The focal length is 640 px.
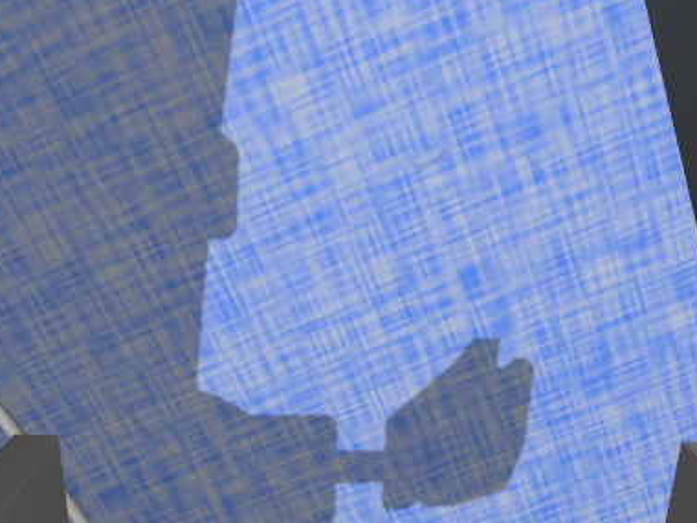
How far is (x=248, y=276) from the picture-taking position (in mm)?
183

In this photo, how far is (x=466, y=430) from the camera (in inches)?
8.05

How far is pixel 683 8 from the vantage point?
177mm

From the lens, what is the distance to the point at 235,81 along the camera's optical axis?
16.9cm

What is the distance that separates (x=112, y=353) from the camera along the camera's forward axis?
0.185 metres

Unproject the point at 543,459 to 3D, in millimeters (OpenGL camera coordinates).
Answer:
(63, -64, -210)

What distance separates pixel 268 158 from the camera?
0.574 ft

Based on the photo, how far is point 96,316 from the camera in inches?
7.14

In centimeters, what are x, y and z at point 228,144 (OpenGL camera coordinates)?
(-3.3, 3.2, -17.3)

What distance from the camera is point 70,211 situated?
17.3 centimetres

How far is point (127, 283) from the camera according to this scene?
0.590 feet

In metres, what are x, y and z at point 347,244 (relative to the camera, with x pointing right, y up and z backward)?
(-0.001, 0.005, -0.184)
